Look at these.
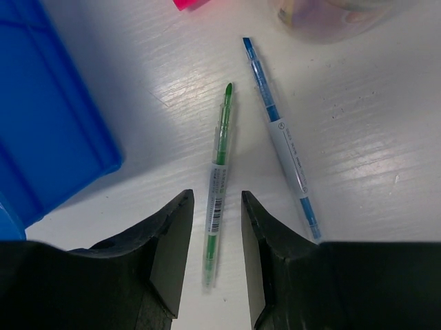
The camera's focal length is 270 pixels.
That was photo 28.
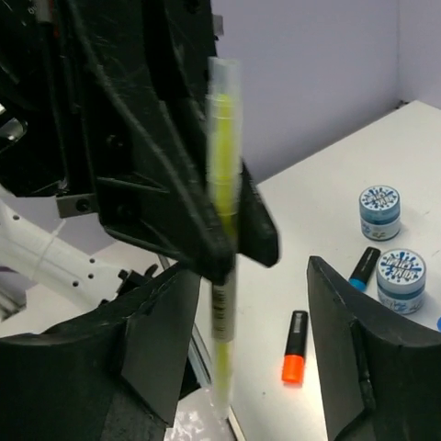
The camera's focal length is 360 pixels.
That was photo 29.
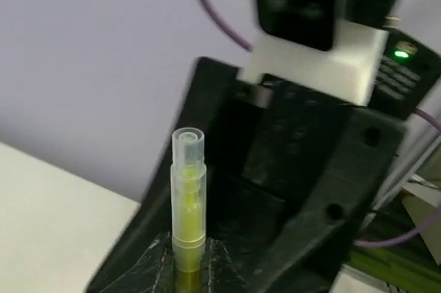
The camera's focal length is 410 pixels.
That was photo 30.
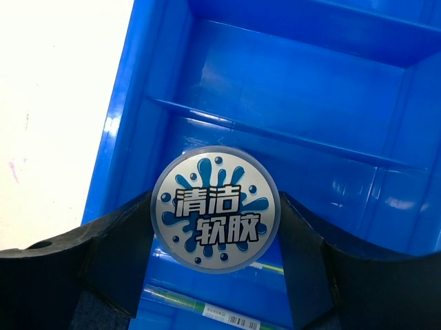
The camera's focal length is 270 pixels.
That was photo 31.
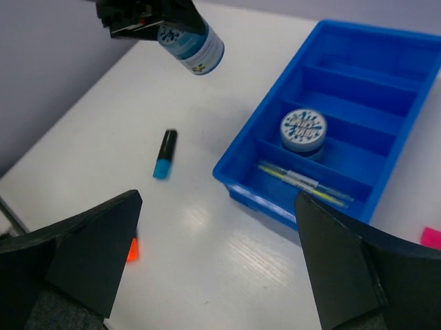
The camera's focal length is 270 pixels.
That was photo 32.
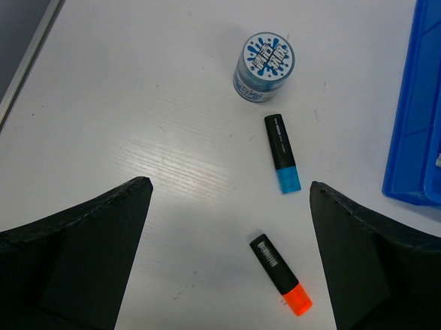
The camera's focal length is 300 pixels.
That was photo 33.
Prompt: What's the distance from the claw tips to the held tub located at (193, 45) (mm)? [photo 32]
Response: 268 millimetres.

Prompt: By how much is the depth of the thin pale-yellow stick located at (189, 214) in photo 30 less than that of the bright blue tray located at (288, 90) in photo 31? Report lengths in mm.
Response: 101 millimetres.

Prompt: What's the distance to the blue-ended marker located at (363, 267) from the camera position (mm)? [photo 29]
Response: 561 millimetres.

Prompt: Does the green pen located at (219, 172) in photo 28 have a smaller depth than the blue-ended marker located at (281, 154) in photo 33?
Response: Yes.

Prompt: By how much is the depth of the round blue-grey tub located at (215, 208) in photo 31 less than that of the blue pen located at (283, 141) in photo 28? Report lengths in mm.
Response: 22 millimetres.

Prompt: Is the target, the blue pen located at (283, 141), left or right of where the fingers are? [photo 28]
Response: Right.

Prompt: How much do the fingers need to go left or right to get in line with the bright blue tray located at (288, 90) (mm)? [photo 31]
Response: 56 millimetres right.

